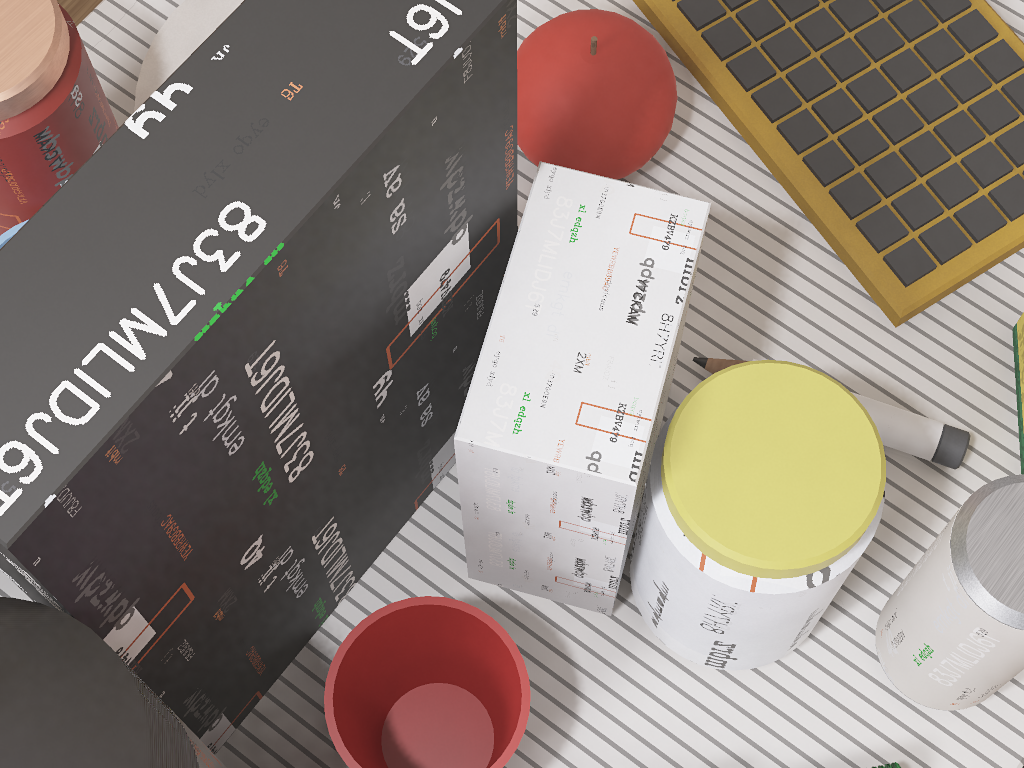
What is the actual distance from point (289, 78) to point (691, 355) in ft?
1.033

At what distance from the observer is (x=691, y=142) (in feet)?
2.475

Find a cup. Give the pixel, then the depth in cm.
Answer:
(427,689), 65.8 cm

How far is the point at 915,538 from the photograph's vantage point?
685mm

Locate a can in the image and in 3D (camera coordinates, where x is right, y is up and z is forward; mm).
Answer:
(961, 606), at (147, -73, 553)

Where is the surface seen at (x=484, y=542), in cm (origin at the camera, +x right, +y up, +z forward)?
(-1.0, -5.9, 62.6)

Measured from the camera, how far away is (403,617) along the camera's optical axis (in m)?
0.596

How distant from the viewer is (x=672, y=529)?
0.560 m

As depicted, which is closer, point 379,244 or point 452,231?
point 379,244

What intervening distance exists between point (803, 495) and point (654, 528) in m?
0.057

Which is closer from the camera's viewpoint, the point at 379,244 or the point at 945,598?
the point at 379,244

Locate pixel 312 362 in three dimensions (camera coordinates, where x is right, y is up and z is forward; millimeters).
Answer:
(-57, 6, 487)

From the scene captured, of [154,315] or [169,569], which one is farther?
[169,569]

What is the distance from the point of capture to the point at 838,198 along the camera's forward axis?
724 millimetres

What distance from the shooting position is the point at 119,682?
42.4cm

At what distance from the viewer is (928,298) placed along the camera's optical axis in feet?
2.333

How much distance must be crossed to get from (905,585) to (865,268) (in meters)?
0.157

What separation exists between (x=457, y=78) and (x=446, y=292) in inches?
4.48

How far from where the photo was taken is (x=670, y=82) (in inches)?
27.85
